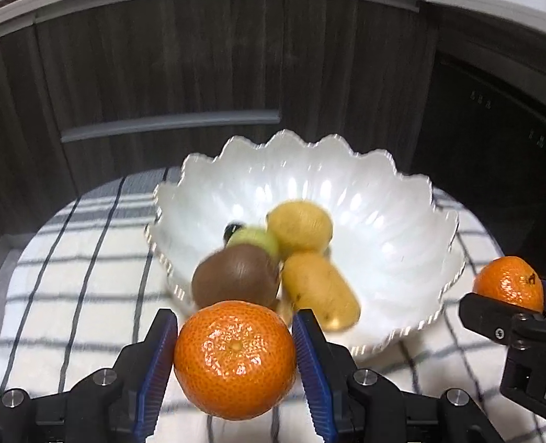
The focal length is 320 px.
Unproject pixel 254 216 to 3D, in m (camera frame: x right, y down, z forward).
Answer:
(-0.020, -0.006, 0.363)

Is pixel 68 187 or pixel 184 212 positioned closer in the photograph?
pixel 184 212

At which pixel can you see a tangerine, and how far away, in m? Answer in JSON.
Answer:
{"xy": [236, 360], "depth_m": 0.095}

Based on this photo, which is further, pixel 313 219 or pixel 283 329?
pixel 313 219

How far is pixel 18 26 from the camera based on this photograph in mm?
486

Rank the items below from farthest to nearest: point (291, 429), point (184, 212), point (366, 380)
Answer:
point (184, 212), point (291, 429), point (366, 380)

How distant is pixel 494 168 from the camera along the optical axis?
1.848ft

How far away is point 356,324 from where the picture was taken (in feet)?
0.836

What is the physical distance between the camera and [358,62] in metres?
0.728

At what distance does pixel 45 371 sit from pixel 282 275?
0.222 meters

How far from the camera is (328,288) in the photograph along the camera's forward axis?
247 millimetres

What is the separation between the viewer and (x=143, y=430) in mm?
57

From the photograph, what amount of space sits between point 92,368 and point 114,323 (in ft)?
0.157

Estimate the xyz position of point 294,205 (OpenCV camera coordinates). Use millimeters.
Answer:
(20, -15, 293)

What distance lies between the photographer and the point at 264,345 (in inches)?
3.92

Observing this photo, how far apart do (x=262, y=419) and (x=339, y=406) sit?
16.4cm

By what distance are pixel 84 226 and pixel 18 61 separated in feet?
2.011

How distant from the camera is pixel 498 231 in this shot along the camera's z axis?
56.8 cm
